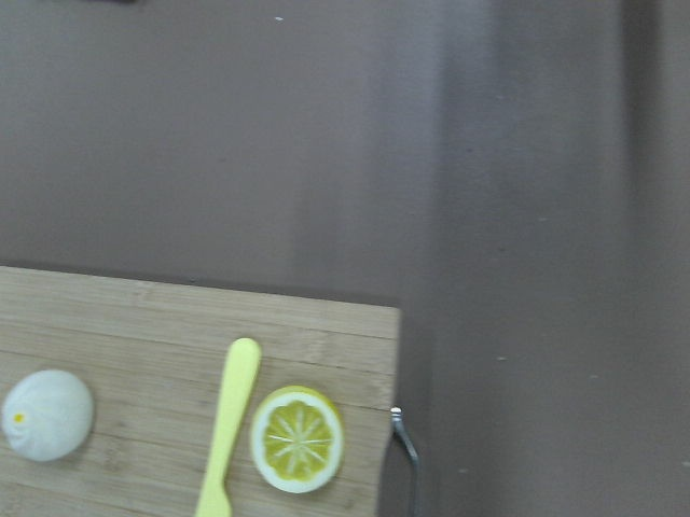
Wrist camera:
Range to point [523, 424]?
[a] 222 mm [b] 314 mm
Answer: [b] 314 mm
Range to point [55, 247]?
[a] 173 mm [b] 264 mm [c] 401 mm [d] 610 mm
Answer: [c] 401 mm
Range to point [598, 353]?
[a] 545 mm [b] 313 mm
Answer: [b] 313 mm
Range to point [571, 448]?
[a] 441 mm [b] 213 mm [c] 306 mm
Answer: [c] 306 mm
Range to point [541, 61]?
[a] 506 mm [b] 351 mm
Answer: [b] 351 mm
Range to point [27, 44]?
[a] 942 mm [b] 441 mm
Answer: [b] 441 mm
